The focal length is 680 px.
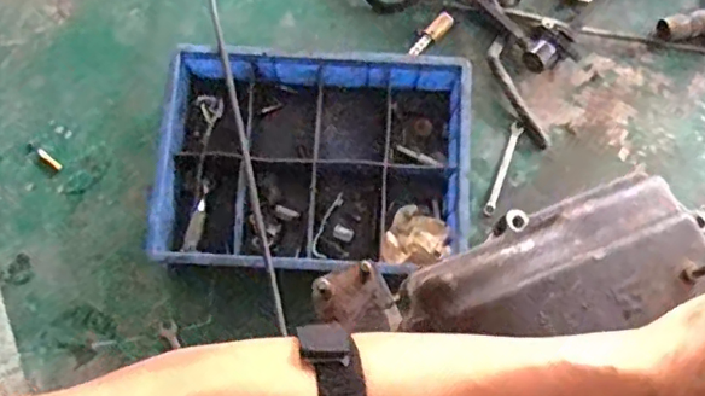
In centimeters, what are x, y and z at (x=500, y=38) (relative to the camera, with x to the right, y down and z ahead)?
(24.6, -26.6, 112.7)

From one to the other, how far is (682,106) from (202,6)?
2.731 feet

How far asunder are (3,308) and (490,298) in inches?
34.55

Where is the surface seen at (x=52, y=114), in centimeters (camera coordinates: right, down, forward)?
(-49.9, -14.0, 112.6)

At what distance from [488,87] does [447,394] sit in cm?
87.6

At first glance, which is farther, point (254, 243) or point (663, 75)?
point (663, 75)

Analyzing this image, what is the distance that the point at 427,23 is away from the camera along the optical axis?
113.7 centimetres

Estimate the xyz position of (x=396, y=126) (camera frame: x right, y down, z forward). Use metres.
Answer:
(0.071, -0.116, 1.090)

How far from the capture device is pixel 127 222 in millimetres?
1050

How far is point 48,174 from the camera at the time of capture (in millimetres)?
1081

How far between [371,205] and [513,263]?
24.67 inches

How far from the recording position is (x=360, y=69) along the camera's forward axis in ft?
3.426

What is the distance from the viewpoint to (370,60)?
104.5cm

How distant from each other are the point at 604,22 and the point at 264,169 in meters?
0.610

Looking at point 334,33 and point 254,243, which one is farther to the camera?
point 334,33

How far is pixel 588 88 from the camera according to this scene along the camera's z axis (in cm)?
111.6

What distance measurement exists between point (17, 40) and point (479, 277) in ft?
3.389

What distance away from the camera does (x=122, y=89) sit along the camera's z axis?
112.6cm

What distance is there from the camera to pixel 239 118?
100.7 centimetres

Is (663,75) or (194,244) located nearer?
(194,244)

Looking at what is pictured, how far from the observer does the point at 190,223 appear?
1005 mm
